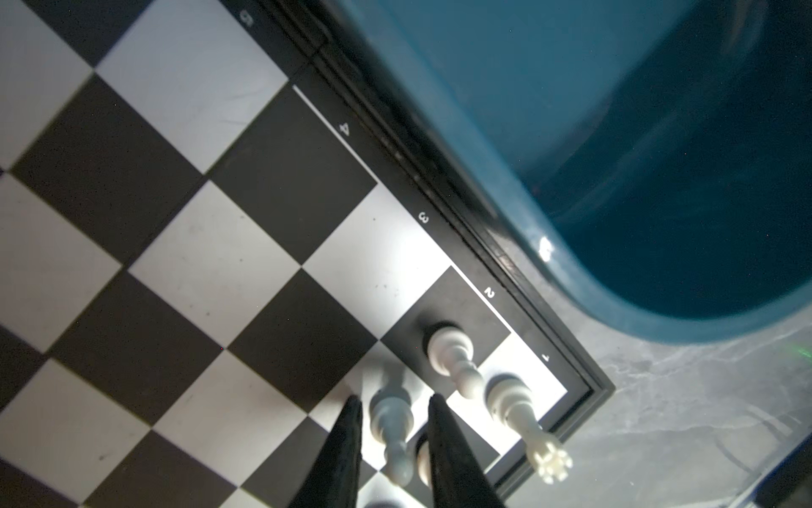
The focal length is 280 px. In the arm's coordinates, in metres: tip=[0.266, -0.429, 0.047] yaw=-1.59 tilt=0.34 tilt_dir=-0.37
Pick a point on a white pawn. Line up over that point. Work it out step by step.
White pawn: pixel (391, 418)
Spot straight below the gripper: (393, 404)
Error right in the image ~ -0.001 m
Error up in the image ~ -0.003 m
Image right, in the arm's axes = (cos(yaw), sin(yaw)) = (cos(-1.59), sin(-1.59)) = (-0.019, -1.000)
Image up, in the arm's axes = (-sin(yaw), cos(yaw)) = (1.000, -0.019)
Move = error right * image right + error up * image up = -0.001 * (-0.019, -1.000) + (-0.003) * (1.000, -0.019) = (-0.003, 0.001) m
New position = tip + move = (0.266, -0.429) + (-0.003, 0.001) = (0.263, -0.428) m
Length of the move = sqrt((-0.003)**2 + 0.001**2) = 0.003 m
Lined up to begin with (within 0.02 m)? 0.003 < 0.02, so yes
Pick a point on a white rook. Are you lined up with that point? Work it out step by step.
White rook: pixel (514, 404)
Spot straight below the gripper: (393, 404)
Error right in the image ~ 0.042 m
Error up in the image ~ -0.001 m
Image right, in the arm's axes = (cos(yaw), sin(yaw)) = (cos(-1.59), sin(-1.59)) = (-0.019, -1.000)
Image up, in the arm's axes = (-sin(yaw), cos(yaw)) = (1.000, -0.019)
Move = error right * image right + error up * image up = 0.042 * (-0.019, -1.000) + (-0.001) * (1.000, -0.019) = (-0.002, -0.042) m
New position = tip + move = (0.266, -0.429) + (-0.002, -0.042) = (0.264, -0.471) m
Length of the move = sqrt((-0.002)**2 + (-0.042)**2) = 0.042 m
Lined up (within 0.02 m)? 0.042 >= 0.02, so no
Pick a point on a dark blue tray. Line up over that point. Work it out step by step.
Dark blue tray: pixel (615, 131)
Spot straight below the gripper: (393, 404)
Error right in the image ~ 0.092 m
Error up in the image ~ 0.091 m
Image right, in the arm's axes = (cos(yaw), sin(yaw)) = (cos(-1.59), sin(-1.59)) = (-0.019, -1.000)
Image up, in the arm's axes = (-sin(yaw), cos(yaw)) = (1.000, -0.019)
Move = error right * image right + error up * image up = 0.092 * (-0.019, -1.000) + 0.091 * (1.000, -0.019) = (0.089, -0.094) m
New position = tip + move = (0.266, -0.429) + (0.089, -0.094) = (0.355, -0.523) m
Length of the move = sqrt(0.089**2 + (-0.094)**2) = 0.129 m
Lined up to begin with (within 0.02 m)? 0.129 >= 0.02, so no
